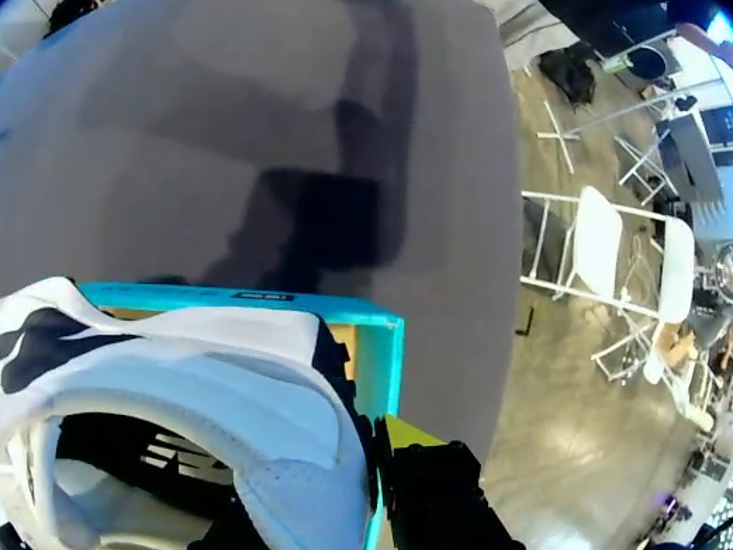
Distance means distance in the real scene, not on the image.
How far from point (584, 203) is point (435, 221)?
2.958ft

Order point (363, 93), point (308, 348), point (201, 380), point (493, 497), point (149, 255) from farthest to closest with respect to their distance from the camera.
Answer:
point (493, 497) → point (363, 93) → point (149, 255) → point (308, 348) → point (201, 380)

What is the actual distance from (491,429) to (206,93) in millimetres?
653

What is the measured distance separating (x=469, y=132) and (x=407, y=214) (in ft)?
0.555

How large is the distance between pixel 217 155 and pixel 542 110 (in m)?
1.840

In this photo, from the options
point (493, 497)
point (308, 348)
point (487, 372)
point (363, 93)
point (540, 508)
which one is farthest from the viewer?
point (540, 508)

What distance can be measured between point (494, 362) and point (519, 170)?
296 millimetres

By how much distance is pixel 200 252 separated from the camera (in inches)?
12.31

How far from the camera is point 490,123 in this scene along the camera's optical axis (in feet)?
1.287

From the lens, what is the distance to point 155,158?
0.972 feet

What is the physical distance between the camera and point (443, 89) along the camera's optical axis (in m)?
0.377

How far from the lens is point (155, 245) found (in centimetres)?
29.9

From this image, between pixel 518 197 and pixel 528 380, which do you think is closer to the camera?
pixel 518 197

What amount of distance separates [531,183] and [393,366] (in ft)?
4.903

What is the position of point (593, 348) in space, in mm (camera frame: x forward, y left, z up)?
(1478, -1477, -431)

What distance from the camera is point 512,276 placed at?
39.8 cm

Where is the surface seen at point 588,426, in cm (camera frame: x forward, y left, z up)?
(151.1, -165.1, -105.6)

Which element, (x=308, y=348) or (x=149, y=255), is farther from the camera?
(x=149, y=255)

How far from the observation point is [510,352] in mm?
400

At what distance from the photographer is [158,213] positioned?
30.0 centimetres

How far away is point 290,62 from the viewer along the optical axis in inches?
13.04

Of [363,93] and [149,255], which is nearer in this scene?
[149,255]

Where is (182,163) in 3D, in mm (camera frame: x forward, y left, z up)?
(305, 229, 146)
